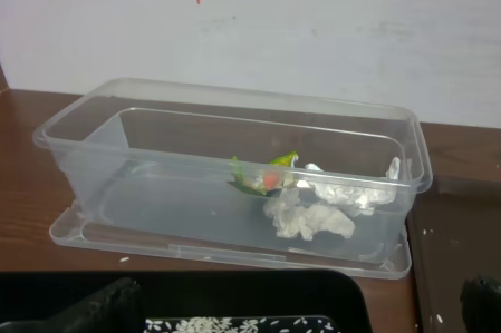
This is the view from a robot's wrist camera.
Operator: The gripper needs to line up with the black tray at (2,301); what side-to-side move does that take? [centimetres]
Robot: left: 20.7
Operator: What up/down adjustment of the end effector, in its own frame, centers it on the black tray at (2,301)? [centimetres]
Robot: down: 12.1
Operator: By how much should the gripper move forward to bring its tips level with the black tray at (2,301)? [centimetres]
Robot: 11.2
